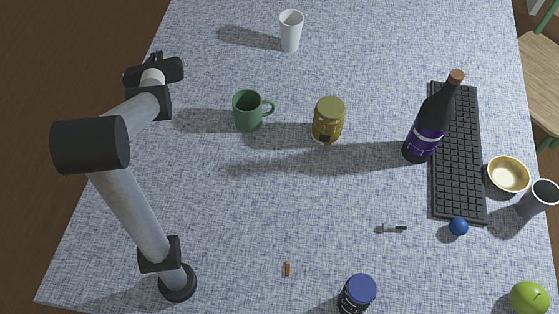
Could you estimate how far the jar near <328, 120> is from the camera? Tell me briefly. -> It's 1064 mm away.
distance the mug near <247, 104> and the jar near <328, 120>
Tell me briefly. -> roughly 247 mm
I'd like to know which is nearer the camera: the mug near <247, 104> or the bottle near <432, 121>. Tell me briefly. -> That would be the bottle.
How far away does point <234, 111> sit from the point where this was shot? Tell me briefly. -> Its depth is about 1122 mm.
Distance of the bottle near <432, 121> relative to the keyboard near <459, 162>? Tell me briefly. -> Around 204 mm.
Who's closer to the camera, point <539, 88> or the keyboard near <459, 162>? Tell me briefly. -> Looks like the keyboard near <459, 162>.
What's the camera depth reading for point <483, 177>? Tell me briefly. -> Around 1103 mm.
